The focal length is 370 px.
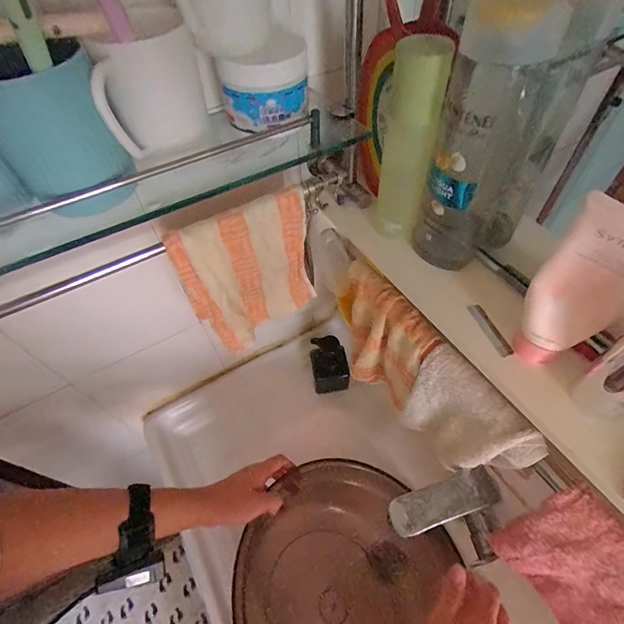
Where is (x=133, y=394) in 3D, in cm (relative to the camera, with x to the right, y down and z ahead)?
(-29.4, 13.5, 60.8)

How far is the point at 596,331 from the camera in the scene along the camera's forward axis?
0.894 ft

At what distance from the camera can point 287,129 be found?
0.327m

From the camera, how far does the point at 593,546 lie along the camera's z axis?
1.010 feet

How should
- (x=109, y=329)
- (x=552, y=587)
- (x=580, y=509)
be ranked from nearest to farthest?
(x=580, y=509), (x=552, y=587), (x=109, y=329)

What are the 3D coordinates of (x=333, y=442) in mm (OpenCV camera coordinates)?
(41, 249, 701)

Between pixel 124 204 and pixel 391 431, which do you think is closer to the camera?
pixel 124 204

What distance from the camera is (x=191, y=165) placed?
0.958ft

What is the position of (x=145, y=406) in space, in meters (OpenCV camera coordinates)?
(-0.288, 0.163, 0.637)

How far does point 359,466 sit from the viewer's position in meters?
0.592

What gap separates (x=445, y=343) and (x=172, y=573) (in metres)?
0.405

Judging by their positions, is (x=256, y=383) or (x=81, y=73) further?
(x=256, y=383)

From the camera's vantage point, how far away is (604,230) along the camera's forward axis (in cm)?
21.8

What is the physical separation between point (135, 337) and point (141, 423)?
200 mm

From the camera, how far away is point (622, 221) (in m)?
0.208

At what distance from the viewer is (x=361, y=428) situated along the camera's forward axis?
0.691 meters

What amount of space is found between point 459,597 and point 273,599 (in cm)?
27.1

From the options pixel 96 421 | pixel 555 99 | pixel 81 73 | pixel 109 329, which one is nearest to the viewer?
pixel 81 73

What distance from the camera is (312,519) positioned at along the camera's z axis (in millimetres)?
571

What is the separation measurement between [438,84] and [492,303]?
0.226 metres

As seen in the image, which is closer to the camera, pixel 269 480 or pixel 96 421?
pixel 269 480

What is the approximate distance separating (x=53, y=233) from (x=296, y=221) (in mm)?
232

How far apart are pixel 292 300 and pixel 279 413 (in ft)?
0.952
